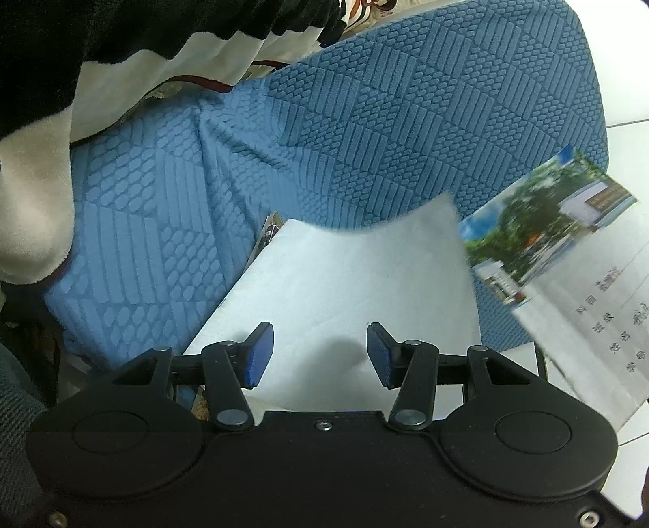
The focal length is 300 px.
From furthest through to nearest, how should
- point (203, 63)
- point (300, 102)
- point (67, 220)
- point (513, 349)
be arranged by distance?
1. point (513, 349)
2. point (300, 102)
3. point (203, 63)
4. point (67, 220)

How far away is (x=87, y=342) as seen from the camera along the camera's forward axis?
145mm

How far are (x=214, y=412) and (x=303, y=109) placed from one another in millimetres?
427

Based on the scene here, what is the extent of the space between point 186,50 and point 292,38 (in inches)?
8.04

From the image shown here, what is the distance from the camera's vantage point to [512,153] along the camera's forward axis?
1.352ft

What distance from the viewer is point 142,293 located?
191 millimetres

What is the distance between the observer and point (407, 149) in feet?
1.428

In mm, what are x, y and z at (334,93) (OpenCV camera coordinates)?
(17, -236, 390)

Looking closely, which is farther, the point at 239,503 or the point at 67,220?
the point at 67,220

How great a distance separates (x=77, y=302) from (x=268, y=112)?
359 millimetres

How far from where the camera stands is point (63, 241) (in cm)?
11.8

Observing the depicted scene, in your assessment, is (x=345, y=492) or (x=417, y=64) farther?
(x=417, y=64)

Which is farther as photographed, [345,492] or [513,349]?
[513,349]

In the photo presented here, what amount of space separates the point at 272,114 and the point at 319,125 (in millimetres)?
72

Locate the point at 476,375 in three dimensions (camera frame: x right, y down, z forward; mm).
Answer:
(44, 34, 73)

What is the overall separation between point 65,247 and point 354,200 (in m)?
0.433

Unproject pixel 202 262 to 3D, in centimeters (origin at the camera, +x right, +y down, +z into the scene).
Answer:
(-10.6, 0.4, 25.4)

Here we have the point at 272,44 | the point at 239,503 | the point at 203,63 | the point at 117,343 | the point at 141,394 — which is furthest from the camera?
the point at 272,44

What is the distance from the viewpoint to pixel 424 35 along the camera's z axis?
317 mm

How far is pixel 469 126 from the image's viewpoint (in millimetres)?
397

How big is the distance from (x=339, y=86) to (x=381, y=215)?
23.0 centimetres

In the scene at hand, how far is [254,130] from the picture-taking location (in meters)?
0.369

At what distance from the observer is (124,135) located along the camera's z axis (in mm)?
190
